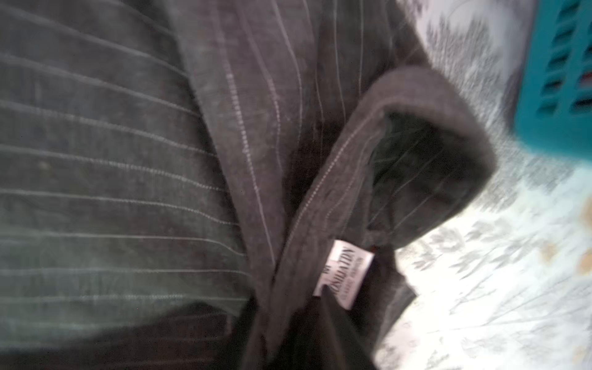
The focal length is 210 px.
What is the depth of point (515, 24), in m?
0.116
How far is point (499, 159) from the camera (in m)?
0.128
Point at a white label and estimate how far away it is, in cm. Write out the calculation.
Position in the image: (348, 261)
Edges: (324, 266), (361, 282)
Size in pixels = √((361 - 324)² + (282 - 266)²) = 40 px
Physical size ≈ 1.9 cm
Depth = focal length · physical size / size in pixels = 210 · 1.9 / 40 = 10.0 cm
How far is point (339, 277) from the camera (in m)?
0.092
